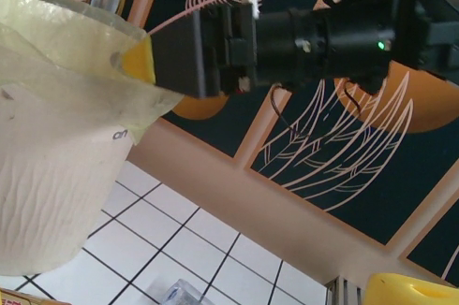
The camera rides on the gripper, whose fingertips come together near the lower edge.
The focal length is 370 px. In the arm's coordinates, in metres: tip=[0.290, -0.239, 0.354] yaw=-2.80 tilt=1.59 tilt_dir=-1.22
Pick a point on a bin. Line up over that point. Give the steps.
Bin: at (19, 172)
Where the gripper would land: below the picture
Offset right in the picture ≈ -0.117 m
Offset up in the picture ≈ 0.275 m
Picture right, in the arm's axes = (cos(yaw), sin(yaw)) = (cos(-2.80), sin(-2.80)) = (-0.942, -0.335)
Picture up, in the arm's axes = (-sin(yaw), cos(yaw)) = (0.335, -0.942)
Move = offset right * picture right + offset up * picture up = -0.117 * (-0.942, -0.335) + 0.275 * (0.335, -0.942) = (0.202, -0.220) m
Goal = tip + move = (0.290, -0.239) + (0.202, -0.220) = (0.492, -0.459) m
Distance to move = sqrt(0.202^2 + (-0.220)^2) = 0.299 m
Already lined up (within 0.02 m)? 0.299 >= 0.02, so no
